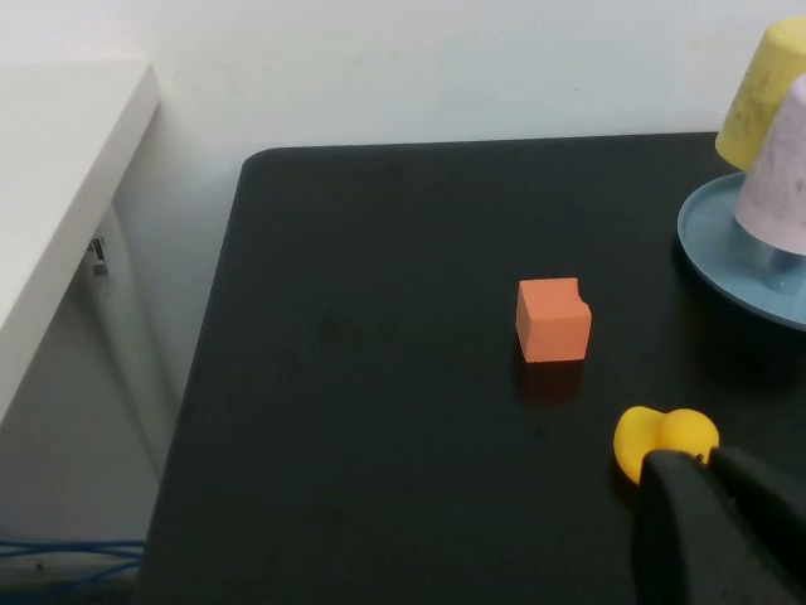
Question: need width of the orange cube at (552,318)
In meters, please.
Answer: 0.045 meters

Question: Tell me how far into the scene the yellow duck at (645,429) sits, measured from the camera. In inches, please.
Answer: 15.5 inches

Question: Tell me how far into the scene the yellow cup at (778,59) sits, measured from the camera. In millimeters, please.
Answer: 471 millimeters

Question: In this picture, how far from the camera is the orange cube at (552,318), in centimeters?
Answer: 44.4 centimeters

